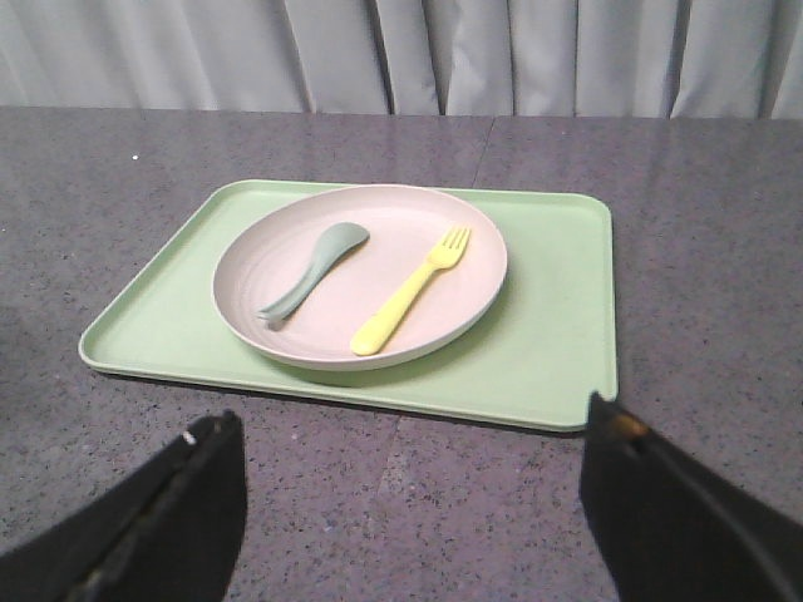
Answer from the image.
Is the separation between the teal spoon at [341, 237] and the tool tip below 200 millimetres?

no

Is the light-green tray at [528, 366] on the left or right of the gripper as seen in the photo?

right

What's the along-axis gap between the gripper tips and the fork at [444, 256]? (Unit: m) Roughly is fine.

0.38 metres

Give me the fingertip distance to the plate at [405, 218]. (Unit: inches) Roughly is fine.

17 inches

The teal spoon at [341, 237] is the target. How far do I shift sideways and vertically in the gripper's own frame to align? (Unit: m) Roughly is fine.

0.05 metres left; 0.07 metres down

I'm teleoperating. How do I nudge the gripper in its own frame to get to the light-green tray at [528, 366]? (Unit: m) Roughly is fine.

0.08 metres right; 0.12 metres down; 0.27 metres forward

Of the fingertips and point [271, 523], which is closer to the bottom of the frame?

point [271, 523]

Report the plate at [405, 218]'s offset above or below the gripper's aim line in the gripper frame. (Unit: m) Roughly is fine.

0.07 metres down

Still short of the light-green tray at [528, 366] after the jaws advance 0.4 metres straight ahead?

no

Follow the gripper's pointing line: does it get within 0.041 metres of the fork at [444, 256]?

no

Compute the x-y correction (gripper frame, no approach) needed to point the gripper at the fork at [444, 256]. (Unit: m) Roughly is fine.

0.03 metres right; 0.08 metres down

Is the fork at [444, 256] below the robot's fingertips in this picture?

no

